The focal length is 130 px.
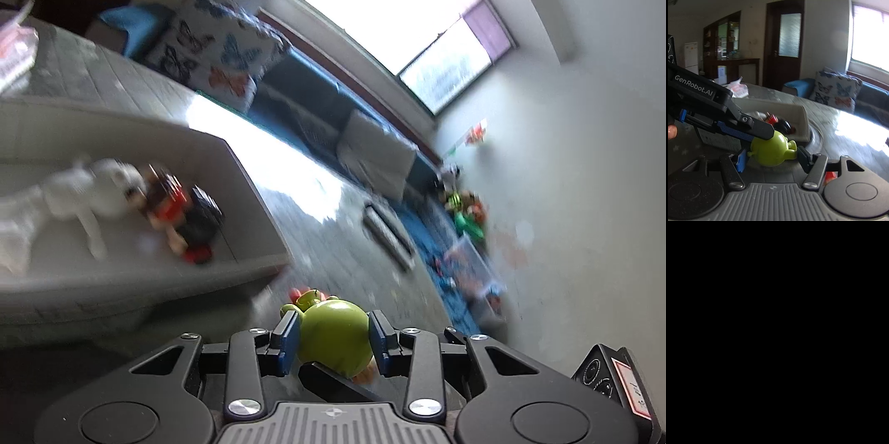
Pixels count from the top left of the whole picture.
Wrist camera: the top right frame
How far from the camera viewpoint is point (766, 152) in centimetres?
12.9

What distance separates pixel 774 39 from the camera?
245.3 centimetres

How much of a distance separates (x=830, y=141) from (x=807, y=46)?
1.99 m

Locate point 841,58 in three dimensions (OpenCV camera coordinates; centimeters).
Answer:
(98.6, -82.4, 168.5)

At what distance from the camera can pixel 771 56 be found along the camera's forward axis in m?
2.61

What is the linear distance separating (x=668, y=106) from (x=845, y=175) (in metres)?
0.17

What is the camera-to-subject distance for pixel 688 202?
0.03 m

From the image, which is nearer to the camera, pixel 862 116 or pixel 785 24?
pixel 862 116

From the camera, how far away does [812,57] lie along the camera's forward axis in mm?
1938

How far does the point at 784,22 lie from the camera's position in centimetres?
225.3

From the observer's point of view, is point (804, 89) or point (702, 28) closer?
point (804, 89)

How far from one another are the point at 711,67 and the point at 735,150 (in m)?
4.11

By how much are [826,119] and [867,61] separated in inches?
95.86

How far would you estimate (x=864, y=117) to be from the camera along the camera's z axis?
1.28 meters

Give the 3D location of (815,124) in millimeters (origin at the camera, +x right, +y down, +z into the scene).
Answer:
(137, 50, 449)

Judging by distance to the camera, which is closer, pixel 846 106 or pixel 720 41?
pixel 846 106

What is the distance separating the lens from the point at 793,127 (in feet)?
1.14
